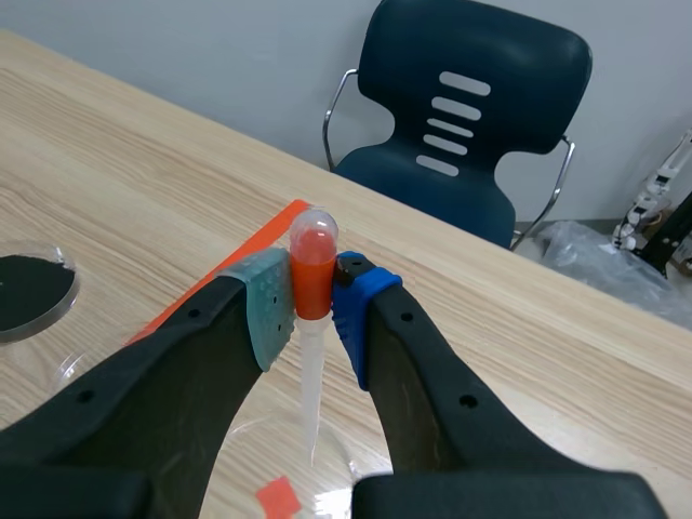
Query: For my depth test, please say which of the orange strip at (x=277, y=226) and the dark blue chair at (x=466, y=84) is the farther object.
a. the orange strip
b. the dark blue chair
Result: b
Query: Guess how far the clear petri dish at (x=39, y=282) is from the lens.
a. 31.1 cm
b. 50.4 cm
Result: a
